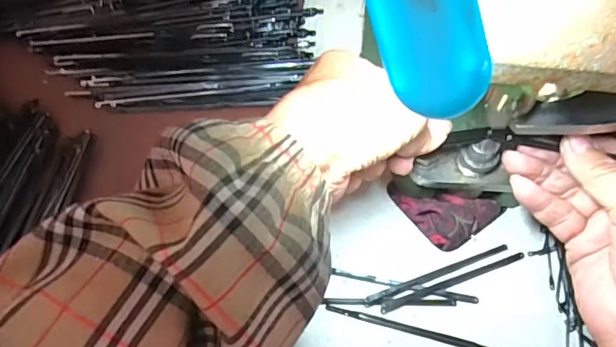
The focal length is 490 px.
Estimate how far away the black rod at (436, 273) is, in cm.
30.4
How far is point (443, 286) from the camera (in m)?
0.30
